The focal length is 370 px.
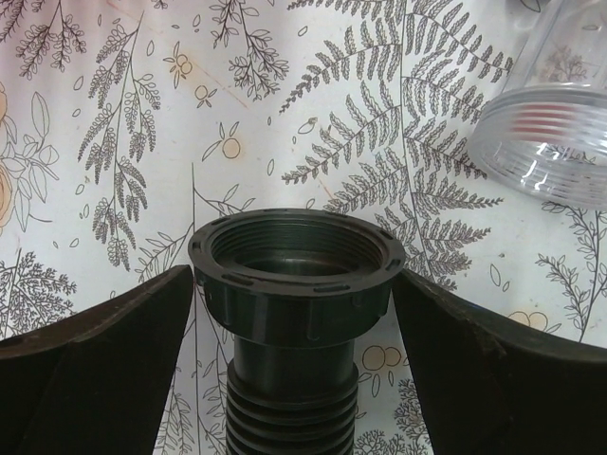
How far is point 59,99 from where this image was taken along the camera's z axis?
0.550 feet

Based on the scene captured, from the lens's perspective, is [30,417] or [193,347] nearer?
[30,417]

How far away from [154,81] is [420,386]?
0.16 meters

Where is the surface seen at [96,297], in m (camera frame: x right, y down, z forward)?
(-0.092, 0.031, 0.170)

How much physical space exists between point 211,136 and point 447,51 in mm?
103

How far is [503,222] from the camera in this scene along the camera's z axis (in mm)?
149

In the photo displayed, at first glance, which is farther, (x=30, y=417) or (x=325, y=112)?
(x=325, y=112)

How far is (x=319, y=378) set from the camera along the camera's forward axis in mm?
111

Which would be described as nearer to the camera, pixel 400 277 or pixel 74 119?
pixel 400 277

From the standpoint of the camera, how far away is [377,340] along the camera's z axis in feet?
0.52

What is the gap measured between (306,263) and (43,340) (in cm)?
8.9

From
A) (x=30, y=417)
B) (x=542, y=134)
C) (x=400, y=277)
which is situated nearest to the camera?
(x=30, y=417)

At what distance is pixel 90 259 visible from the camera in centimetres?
17.0

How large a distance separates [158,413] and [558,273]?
0.516ft

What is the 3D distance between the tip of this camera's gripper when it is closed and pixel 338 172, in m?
0.05

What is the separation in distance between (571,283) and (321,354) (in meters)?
0.11

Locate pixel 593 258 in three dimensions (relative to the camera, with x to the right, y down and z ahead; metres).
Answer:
(0.118, 0.011, 0.146)

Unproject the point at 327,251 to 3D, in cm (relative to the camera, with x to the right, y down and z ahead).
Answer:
(1.2, 0.8, 14.3)

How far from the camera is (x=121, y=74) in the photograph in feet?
0.54

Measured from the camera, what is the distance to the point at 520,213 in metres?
0.15

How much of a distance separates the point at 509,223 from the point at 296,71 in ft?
0.35

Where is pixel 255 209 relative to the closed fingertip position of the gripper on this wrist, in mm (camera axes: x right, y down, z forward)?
(-16, -27, 8)

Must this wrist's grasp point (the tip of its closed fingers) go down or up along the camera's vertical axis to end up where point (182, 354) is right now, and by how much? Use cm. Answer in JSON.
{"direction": "down", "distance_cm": 3.8}

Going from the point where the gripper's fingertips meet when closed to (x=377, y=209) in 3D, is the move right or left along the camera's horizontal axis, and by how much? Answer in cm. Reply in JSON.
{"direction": "right", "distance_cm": 3.5}

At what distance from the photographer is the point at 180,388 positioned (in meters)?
0.17

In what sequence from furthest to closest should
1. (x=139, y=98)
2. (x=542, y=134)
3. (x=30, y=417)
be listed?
(x=139, y=98)
(x=542, y=134)
(x=30, y=417)

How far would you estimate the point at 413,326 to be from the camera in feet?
0.41
